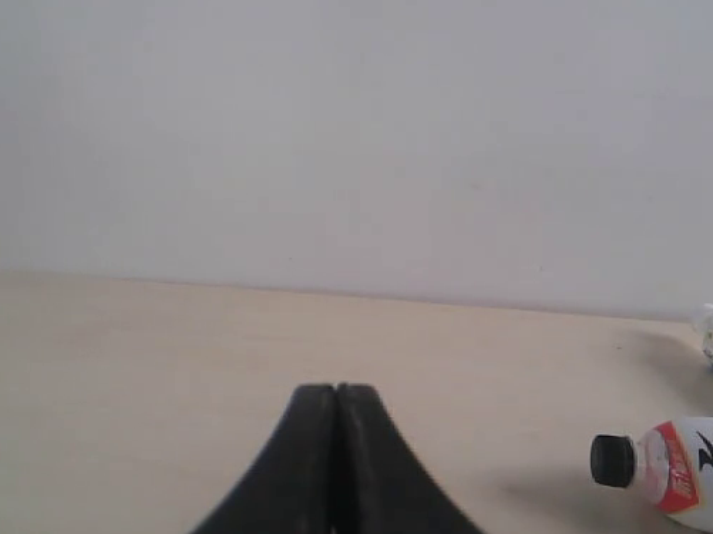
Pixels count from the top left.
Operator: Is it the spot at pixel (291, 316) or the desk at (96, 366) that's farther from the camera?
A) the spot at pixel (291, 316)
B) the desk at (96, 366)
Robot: A
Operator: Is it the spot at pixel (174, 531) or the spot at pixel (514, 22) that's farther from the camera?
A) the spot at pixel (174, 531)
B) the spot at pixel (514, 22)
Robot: B
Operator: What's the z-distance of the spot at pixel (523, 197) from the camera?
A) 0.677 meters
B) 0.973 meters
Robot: A
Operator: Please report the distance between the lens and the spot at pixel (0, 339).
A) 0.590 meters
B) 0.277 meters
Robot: A
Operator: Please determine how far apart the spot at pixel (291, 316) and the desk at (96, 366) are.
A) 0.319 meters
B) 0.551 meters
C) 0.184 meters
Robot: C
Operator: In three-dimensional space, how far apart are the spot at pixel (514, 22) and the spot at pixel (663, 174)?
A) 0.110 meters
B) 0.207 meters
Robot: B
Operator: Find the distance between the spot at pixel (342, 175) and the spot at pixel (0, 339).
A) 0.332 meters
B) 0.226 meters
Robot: A
